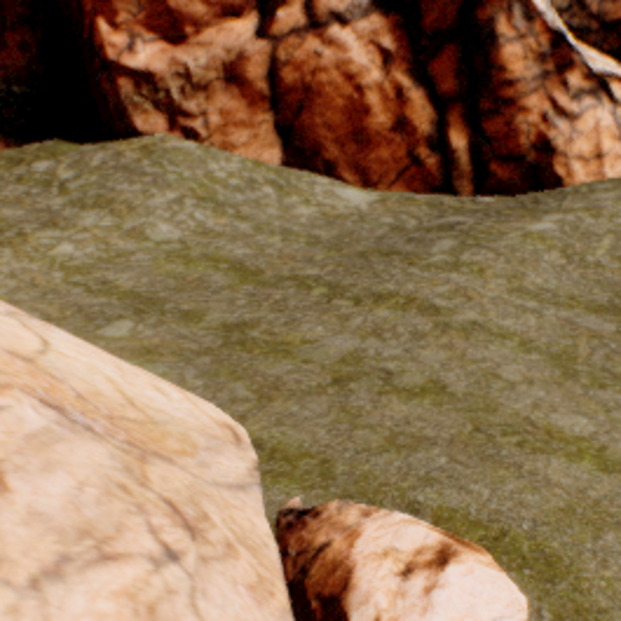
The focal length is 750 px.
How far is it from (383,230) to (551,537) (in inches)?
650

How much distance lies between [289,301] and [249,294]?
49.0 inches

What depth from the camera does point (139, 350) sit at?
15.4m

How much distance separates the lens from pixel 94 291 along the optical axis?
18921 millimetres

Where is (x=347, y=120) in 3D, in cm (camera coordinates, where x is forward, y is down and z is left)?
(2880, -671, -158)

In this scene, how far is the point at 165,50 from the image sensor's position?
3062 cm

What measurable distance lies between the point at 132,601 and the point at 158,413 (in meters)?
4.29

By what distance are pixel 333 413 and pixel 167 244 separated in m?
11.8

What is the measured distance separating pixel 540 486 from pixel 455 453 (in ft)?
4.58

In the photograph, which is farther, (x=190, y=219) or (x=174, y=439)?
(x=190, y=219)

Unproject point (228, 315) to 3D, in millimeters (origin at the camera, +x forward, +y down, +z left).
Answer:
(17139, 225, 1705)

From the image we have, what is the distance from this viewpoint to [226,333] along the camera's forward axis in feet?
52.6

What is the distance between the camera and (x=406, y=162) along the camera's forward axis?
94.4 ft

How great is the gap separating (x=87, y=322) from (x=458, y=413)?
8.83 meters

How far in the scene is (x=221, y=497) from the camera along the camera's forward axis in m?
9.26

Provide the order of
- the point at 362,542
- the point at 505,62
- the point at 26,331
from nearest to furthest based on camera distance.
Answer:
the point at 362,542, the point at 26,331, the point at 505,62

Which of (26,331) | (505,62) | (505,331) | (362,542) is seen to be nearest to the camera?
(362,542)

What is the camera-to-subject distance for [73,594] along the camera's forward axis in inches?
241

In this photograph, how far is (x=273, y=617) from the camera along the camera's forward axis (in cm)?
736

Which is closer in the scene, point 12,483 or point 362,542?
point 12,483

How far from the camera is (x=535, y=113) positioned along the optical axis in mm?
27840

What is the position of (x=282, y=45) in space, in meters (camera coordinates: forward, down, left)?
(28.93, -9.20, 0.75)

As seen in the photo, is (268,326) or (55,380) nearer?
(55,380)
